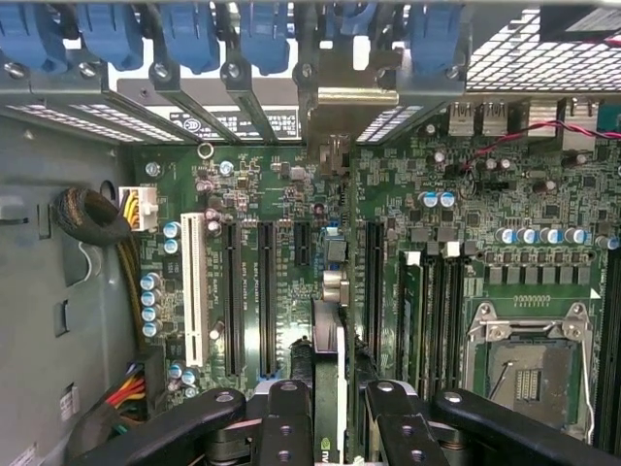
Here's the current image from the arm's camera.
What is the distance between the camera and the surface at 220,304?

Roughly 22 cm.

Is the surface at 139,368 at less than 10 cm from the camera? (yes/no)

No.

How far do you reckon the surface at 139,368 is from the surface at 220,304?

Roughly 5 cm.

